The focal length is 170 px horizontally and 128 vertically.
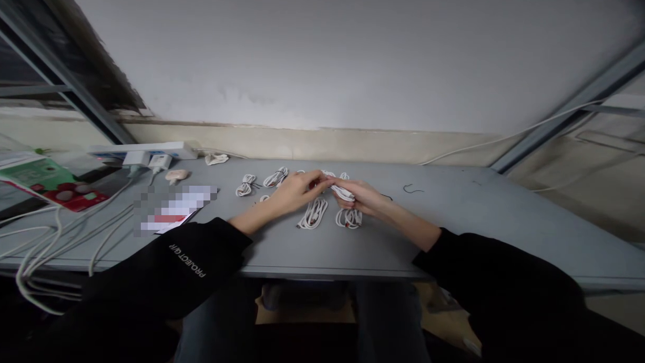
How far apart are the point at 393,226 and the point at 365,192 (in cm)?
8.4

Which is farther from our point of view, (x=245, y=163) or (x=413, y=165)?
(x=413, y=165)

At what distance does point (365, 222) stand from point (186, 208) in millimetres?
367

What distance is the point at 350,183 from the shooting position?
0.305 meters

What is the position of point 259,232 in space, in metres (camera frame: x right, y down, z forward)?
(-0.111, 0.117, 0.279)

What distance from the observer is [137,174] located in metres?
0.379

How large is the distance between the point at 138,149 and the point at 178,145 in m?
0.099

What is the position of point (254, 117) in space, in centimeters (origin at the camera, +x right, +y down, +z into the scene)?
(-18.3, -22.6, 43.1)

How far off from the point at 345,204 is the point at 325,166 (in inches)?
10.14

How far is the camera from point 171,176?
1.238 feet

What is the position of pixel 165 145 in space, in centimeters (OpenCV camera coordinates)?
(-41.9, -12.7, 40.7)

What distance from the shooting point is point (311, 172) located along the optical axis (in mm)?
275

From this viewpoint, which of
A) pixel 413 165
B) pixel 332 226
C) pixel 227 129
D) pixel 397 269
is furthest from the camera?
pixel 413 165

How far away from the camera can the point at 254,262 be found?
0.232 meters

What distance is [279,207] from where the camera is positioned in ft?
0.820

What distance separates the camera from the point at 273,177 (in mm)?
397

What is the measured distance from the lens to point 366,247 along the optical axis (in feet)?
0.881

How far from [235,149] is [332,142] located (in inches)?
11.89

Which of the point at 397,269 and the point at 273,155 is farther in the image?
the point at 273,155

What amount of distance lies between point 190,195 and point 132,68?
405 mm

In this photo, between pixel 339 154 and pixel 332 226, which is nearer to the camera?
pixel 332 226

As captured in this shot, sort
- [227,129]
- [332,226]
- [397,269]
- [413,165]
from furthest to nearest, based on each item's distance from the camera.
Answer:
[413,165] > [227,129] > [332,226] > [397,269]

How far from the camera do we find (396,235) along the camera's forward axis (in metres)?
0.295
